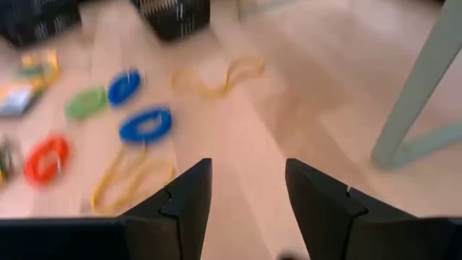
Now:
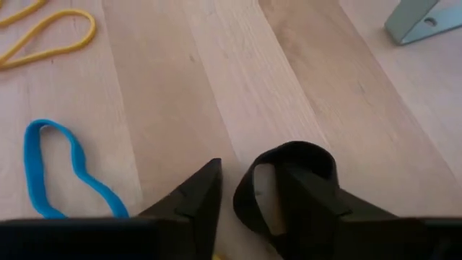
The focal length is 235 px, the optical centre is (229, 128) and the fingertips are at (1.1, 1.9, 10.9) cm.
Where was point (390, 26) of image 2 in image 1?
[374, 155]
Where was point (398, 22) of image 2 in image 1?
[380, 153]
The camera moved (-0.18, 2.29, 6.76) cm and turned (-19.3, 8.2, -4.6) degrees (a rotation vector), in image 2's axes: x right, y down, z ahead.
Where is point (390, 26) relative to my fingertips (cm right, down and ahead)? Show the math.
In image 1: (374, 155)
Lens distortion: small
With the camera's turn undone = (374, 155) rotated by (19.3, -8.2, 4.6) degrees = (333, 85)
Parallax in y = 85 − 26 = 59 px
Pixels from centre = 85 − 128 = -43 px
Depth = (focal length × move down − pixels from centre × move ahead) ÷ parallax = (235 × 2.29 − (-43) × 6.76) ÷ 59 = (538.15 − (-290.68)) ÷ 59 = 828.83 ÷ 59 = 14.0 cm
Right of the camera = (x − centre x) × depth ÷ focal length = (390 − 229) × 14.0 ÷ 235 = 9.6 cm
Down from the camera = (y − centre y) × depth ÷ focal length = (26 − 128) × 14.0 ÷ 235 = -6.1 cm
Offset = (right, down, depth) − fingertips = (9.6, -6.1, 14.0) − (1.1, 1.9, 10.9) = (8.5, -8.0, 3.1) cm
Is that point where the fingertips would close? no
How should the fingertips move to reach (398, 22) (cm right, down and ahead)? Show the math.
In image 1: (380, 153)
Lens distortion: small
With the camera's turn undone = (380, 153) rotated by (19.3, -8.2, 4.6) degrees = (338, 84)
Parallax in y = 84 − 22 = 62 px
Pixels from centre = 84 − 128 = -44 px
Depth = (focal length × move down − pixels from centre × move ahead) ÷ parallax = (235 × 2.29 − (-44) × 6.76) ÷ 62 = (538.15 − (-297.44)) ÷ 62 = 835.59 ÷ 62 = 13.5 cm
Right of the camera = (x − centre x) × depth ÷ focal length = (398 − 229) × 13.5 ÷ 235 = 9.7 cm
Down from the camera = (y − centre y) × depth ÷ focal length = (22 − 128) × 13.5 ÷ 235 = -6.1 cm
Offset = (right, down, depth) − fingertips = (9.7, -6.1, 13.5) − (1.1, 1.9, 10.9) = (8.6, -8.0, 2.6) cm
Is that point where the fingertips would close? no
